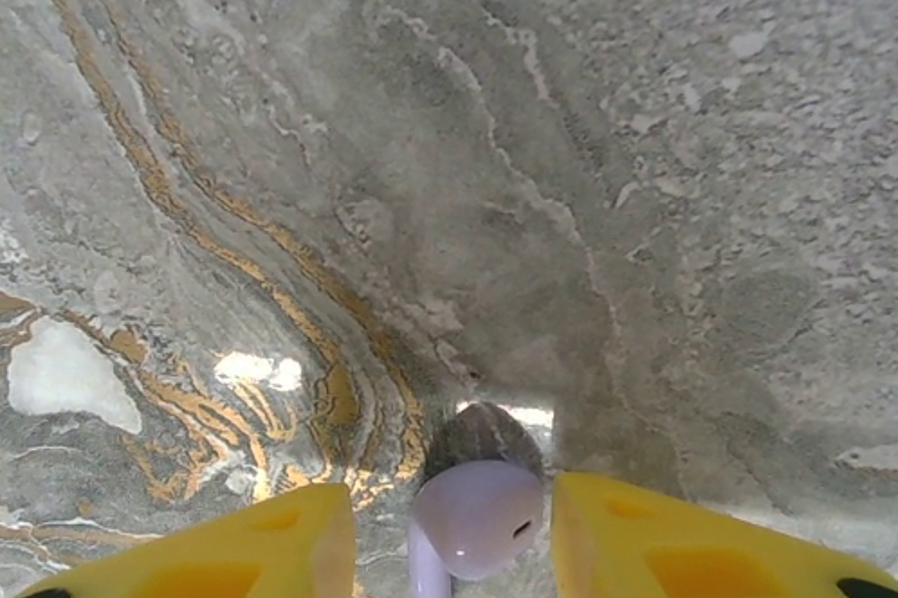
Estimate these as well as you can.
Find the true width of the lilac earbud seen at (475, 514). Measure in centimeters. Leave out the unit.
1.5
what is distance of the lilac earbud seen at (475, 514) to the camera
Measure in centimeters. Leave out the unit.
9.3
